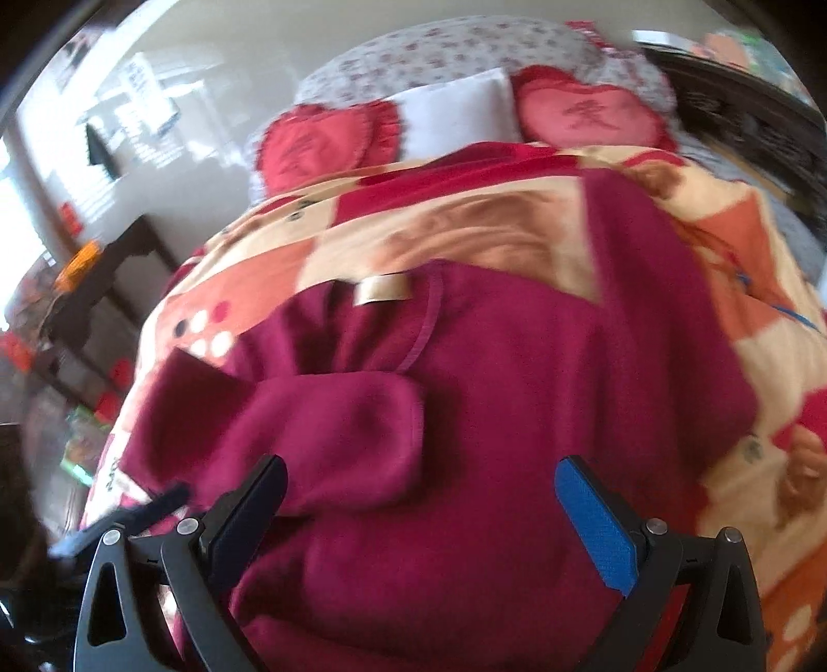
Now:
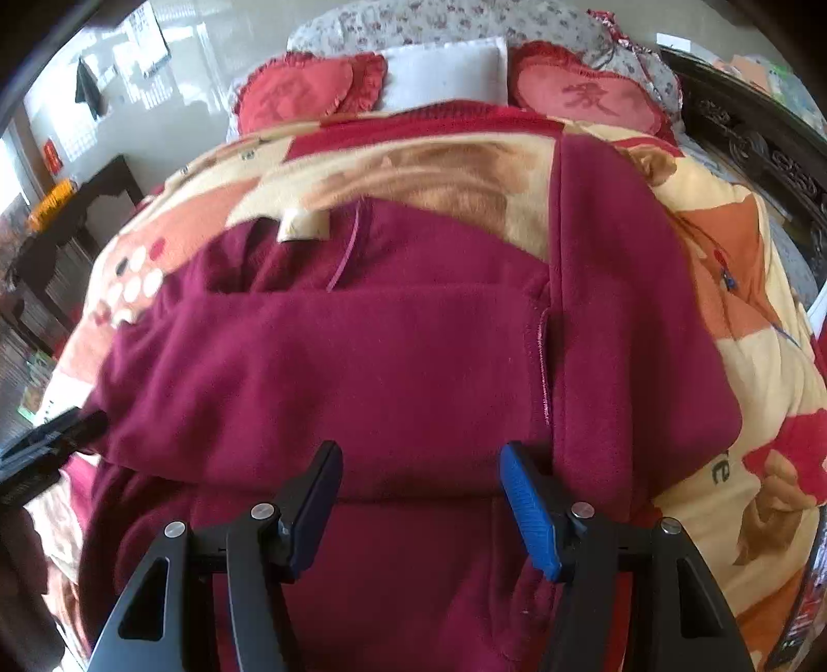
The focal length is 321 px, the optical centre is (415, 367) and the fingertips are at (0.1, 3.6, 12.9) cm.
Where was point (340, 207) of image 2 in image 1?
[415, 270]
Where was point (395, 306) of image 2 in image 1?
[484, 355]
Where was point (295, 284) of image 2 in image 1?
[385, 340]
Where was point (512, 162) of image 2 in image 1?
[547, 210]
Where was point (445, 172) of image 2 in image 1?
[495, 230]
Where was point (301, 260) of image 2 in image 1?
[386, 319]
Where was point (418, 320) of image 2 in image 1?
[499, 369]
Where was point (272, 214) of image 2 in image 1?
[344, 277]
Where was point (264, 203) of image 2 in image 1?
[331, 266]
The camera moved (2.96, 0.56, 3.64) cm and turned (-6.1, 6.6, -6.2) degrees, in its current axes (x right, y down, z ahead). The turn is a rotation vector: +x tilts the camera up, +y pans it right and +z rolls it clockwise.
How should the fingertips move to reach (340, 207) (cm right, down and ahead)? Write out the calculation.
In image 1: (415, 270)
Lens distortion: too large to triangulate
Depth ≈ 18.0 cm
Right of the camera ≈ -4.7 cm
Down from the camera ≈ -10.1 cm
Offset = (right, down, depth) - fingertips = (-4.7, -10.1, 18.0) - (0.1, 3.6, 12.9) = (-4.8, -13.7, 5.1) cm
Between the fingers? no
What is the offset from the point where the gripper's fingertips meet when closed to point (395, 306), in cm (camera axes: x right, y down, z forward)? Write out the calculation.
In image 1: (484, 355)
Lens distortion: small
Corrected for the turn = (484, 355) rotated by (6.1, -6.6, 6.2) degrees = (449, 327)
Shift in x = 449 - 395 = 54 px
Pixels from centre = 449 - 415 = 34 px
Depth = (focal length * move right - pixels from centre * move ahead) / shift = (321 * 2.96 - 34 * 3.64) / 54 = (950.16 - 123.76) / 54 = 826.4 / 54 = 15.3 cm
Right of the camera = (x - centre x) * depth / focal length = (395 - 415) * 15.3 / 321 = -1.0 cm
Down from the camera = (y - centre y) * depth / focal length = (306 - 367) * 15.3 / 321 = -2.9 cm
Offset = (right, down, depth) - fingertips = (-1.0, -2.9, 15.3) - (0.1, 3.6, 12.9) = (-1.1, -6.5, 2.4) cm
Between the fingers? no
